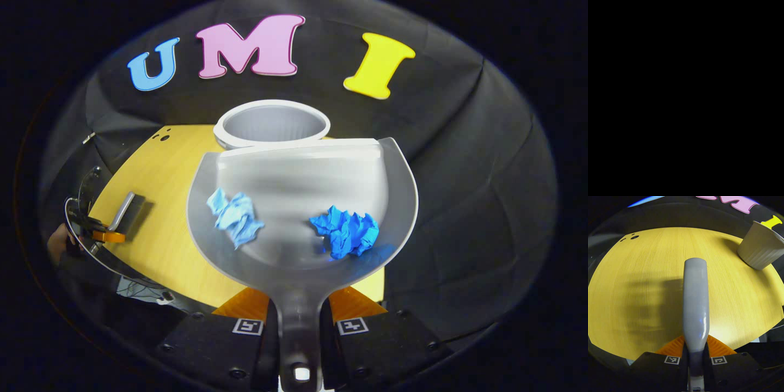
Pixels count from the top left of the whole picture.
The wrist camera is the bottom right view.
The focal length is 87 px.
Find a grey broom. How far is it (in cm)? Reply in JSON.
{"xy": [695, 299], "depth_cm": 10.0}
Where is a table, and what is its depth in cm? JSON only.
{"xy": [644, 277], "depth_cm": 20.5}
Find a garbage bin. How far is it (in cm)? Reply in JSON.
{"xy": [761, 247], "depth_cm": 19.8}
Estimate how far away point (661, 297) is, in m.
0.20
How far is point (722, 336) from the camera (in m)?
0.19
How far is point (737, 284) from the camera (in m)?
0.25
